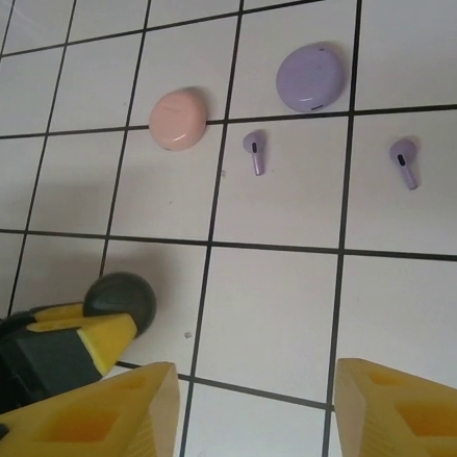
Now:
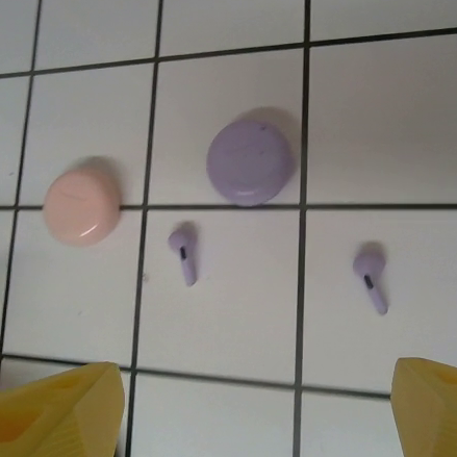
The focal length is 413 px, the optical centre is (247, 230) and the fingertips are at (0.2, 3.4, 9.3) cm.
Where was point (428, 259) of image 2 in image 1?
[453, 147]
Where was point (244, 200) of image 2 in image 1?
[304, 106]
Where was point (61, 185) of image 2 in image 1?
[163, 102]
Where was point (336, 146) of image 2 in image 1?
[381, 66]
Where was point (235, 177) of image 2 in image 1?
[298, 88]
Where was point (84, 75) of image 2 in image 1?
[184, 28]
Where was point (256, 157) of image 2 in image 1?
[315, 70]
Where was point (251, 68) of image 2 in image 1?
[314, 12]
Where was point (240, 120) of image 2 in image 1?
[303, 47]
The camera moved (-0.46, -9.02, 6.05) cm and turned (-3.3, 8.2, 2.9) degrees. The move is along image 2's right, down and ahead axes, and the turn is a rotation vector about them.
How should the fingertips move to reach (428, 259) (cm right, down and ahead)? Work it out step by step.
In image 1: (453, 147)
Lens distortion: small
Corrected for the turn = (453, 147) rotated by (3.3, -8.2, -2.9) degrees = (381, 119)
Shift in y = 119 - 259 = -140 px
Pixels from centre = 119 - 230 = -111 px
Depth = (focal length · move down - pixels from centre · move ahead) / shift = (413 · (-9.02) - (-111) · 6.05) / (-140) = (-3725.26 - (-671.55)) / (-140) = -3053.71 / (-140) = 21.8 cm
Right of the camera = (x - centre x) · depth / focal length = (428 - 247) · 21.8 / 413 = 9.6 cm
Down from the camera = (y - centre y) · depth / focal length = (259 - 230) · 21.8 / 413 = 1.5 cm
From the fingertips = (right, down, depth) - fingertips = (9.6, 1.5, 21.8) - (0.2, 3.4, 9.3) = (9.4, -1.9, 12.5) cm
Between the fingers? no
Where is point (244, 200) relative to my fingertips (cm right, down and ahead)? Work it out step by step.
In image 1: (304, 106)
Lens distortion: small
Corrected for the turn = (304, 106) rotated by (3.3, -8.2, -2.9) degrees = (238, 79)
Shift in y = 79 - 200 = -121 px
Pixels from centre = 79 - 230 = -151 px
Depth = (focal length · move down - pixels from centre · move ahead) / shift = (413 · (-9.02) - (-151) · 6.05) / (-121) = (-3725.26 - (-913.55)) / (-121) = -2811.71 / (-121) = 23.2 cm
Right of the camera = (x - centre x) · depth / focal length = (244 - 247) · 23.2 / 413 = -0.2 cm
Down from the camera = (y - centre y) · depth / focal length = (200 - 230) · 23.2 / 413 = -1.7 cm
From the fingertips = (right, down, depth) - fingertips = (-0.2, -1.7, 23.2) - (0.2, 3.4, 9.3) = (-0.4, -5.1, 13.9) cm
Between the fingers? no
